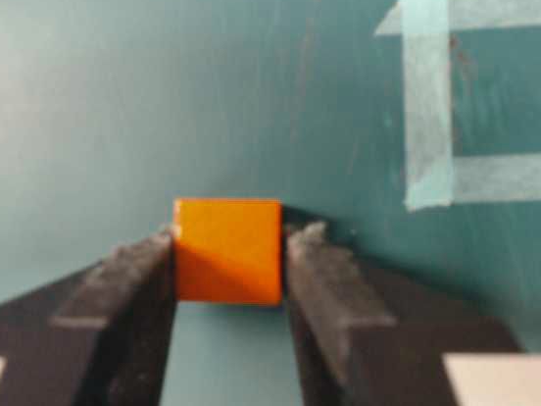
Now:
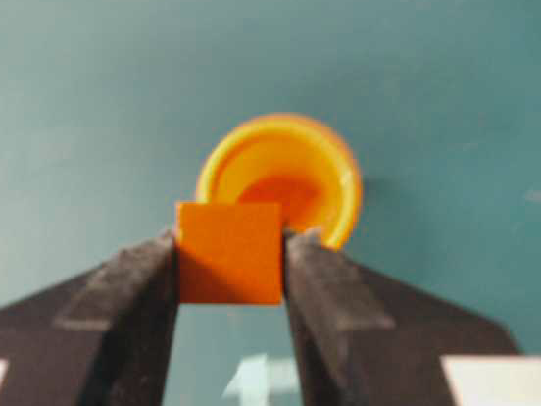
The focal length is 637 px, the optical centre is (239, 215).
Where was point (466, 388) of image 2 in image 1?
on the gripper
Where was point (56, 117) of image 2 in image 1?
out of view
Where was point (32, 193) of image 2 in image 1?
out of view
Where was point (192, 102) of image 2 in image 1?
out of view
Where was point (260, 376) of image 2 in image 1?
[434, 12]
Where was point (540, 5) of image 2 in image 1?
out of view
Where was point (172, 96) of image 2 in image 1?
out of view
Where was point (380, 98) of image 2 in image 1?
out of view
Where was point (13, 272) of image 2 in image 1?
out of view
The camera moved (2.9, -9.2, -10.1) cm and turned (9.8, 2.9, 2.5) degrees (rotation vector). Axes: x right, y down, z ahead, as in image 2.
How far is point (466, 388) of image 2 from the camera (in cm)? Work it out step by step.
In image 1: it moves with the camera, so can't triangulate
Depth by eye ~ 7.3 cm
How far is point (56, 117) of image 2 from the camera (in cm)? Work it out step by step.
In image 1: out of view, so can't triangulate
Depth by eye ~ 29.0 cm
